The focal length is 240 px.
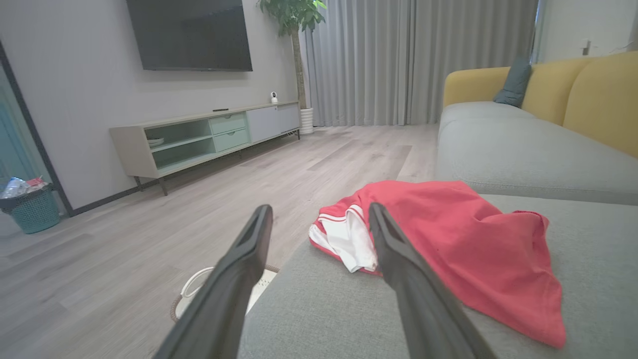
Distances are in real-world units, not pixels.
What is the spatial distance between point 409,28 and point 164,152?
3.367m

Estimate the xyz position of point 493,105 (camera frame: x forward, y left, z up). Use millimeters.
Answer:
(1954, -1430, 697)

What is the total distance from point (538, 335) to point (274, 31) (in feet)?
12.338

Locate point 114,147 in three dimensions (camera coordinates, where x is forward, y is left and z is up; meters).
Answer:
(1.715, 1.477, 0.311)

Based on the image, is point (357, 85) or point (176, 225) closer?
point (176, 225)

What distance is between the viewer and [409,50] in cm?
332.4

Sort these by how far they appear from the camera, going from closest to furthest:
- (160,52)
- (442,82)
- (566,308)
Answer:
(566,308), (160,52), (442,82)

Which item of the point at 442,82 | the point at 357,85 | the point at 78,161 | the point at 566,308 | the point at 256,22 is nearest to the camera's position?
the point at 566,308

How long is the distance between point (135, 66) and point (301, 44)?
2.645 metres

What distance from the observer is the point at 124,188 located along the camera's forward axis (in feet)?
5.930

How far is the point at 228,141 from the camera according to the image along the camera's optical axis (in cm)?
220.2

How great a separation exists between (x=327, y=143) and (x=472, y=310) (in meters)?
2.705

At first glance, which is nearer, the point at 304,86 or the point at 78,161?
the point at 78,161

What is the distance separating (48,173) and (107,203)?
38.1cm

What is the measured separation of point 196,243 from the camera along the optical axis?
112.4cm

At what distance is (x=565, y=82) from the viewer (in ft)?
4.246

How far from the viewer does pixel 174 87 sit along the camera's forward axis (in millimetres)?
2051

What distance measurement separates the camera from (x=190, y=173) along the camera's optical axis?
2208 mm

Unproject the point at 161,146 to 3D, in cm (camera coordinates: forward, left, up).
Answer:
(175.3, 114.7, 31.7)

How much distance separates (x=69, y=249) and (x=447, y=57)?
13.595 feet

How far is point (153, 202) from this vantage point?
5.409ft

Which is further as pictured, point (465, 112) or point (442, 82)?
point (442, 82)

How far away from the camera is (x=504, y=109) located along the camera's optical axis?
170.0cm
